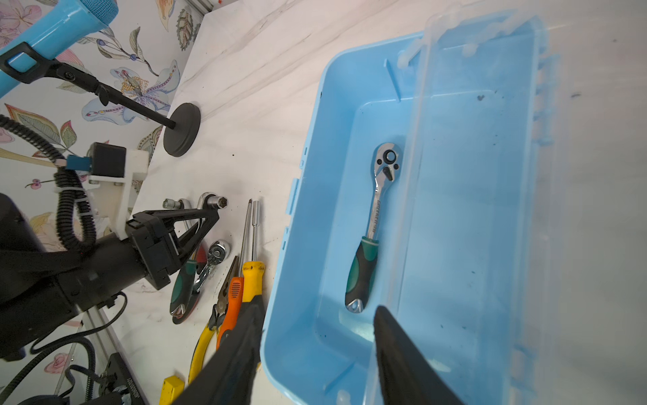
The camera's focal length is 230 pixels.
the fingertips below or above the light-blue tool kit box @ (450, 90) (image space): Below
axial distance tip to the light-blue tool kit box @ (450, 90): 16.7 cm
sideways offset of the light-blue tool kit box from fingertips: Right by 13.1 cm
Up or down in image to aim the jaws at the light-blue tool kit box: Up
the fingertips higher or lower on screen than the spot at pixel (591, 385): Higher
